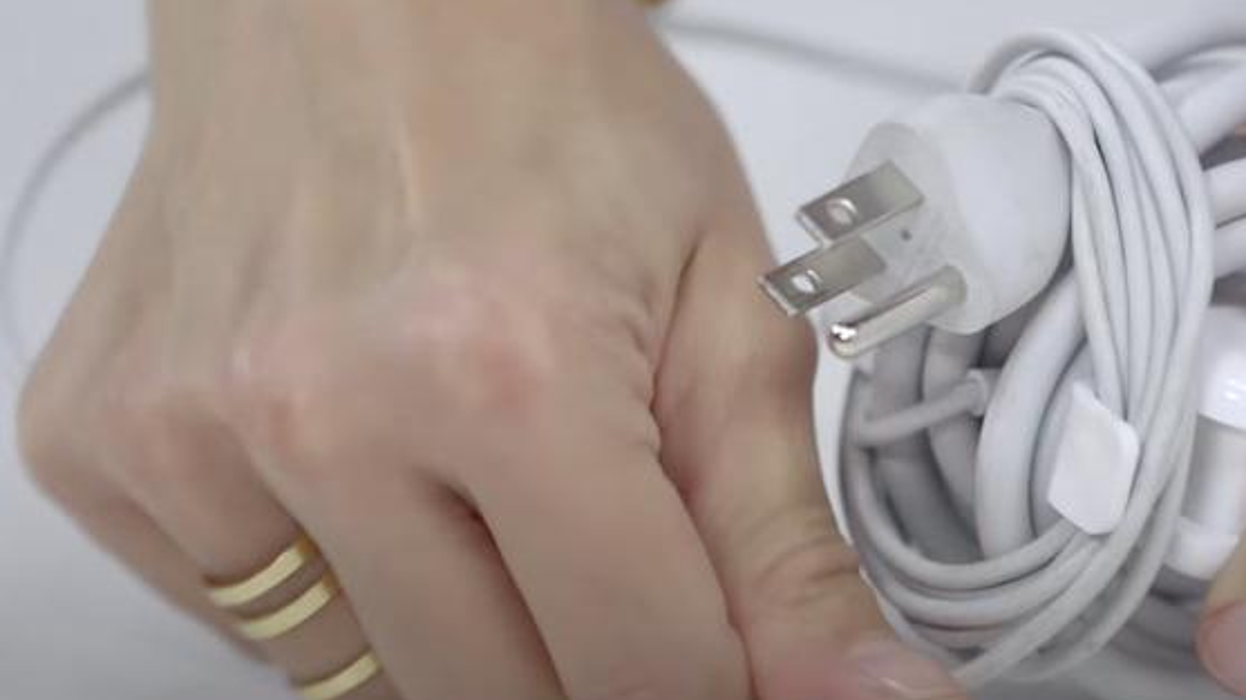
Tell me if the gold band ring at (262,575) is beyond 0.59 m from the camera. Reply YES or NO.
NO
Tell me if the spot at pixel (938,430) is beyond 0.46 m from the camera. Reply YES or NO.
NO
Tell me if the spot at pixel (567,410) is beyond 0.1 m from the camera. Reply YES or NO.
YES
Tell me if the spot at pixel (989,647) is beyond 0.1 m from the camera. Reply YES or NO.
YES
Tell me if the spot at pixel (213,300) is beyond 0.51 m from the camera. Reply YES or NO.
NO
